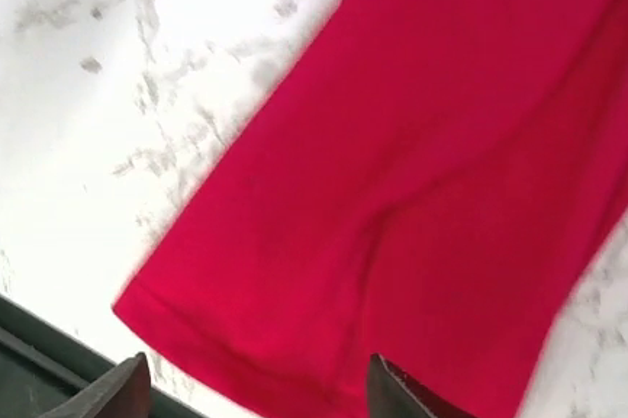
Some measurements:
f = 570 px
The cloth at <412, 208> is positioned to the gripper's right.
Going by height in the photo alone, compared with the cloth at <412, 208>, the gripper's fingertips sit lower.
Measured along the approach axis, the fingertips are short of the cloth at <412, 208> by 10.6 centimetres.
